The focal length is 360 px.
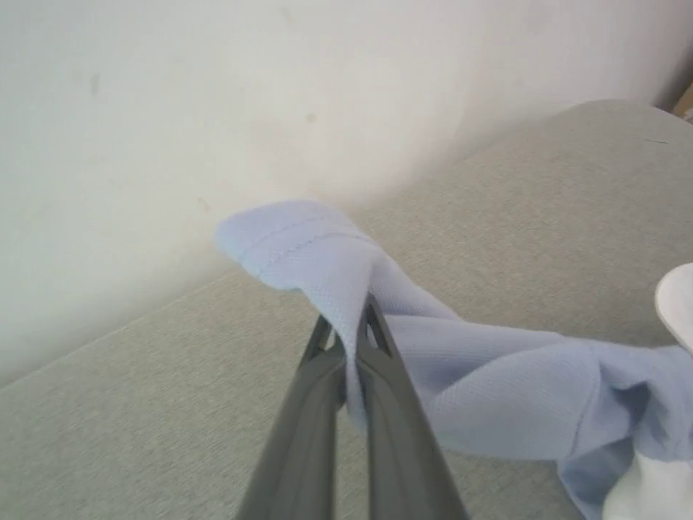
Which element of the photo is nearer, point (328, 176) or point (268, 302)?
point (268, 302)

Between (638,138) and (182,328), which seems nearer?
(182,328)

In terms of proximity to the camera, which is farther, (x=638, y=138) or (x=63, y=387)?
(x=638, y=138)

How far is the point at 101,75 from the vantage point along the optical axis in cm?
23.4

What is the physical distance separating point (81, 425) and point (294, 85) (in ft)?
0.946

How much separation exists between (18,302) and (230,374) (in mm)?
249

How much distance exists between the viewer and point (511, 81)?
1.363ft

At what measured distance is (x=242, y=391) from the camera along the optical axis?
22.7 cm

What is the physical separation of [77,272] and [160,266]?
2.76 inches

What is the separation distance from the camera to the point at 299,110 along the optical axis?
320 millimetres

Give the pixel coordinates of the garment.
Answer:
(293, 242)

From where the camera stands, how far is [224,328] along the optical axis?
0.860ft

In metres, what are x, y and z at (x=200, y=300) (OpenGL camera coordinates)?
(-0.114, -0.032, -0.283)

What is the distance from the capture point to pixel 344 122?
13.83 inches

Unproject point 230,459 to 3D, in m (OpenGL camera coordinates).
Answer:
(-0.064, -0.111, -0.201)

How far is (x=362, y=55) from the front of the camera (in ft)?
1.010

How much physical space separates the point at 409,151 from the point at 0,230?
0.390 metres

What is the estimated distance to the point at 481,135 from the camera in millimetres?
463
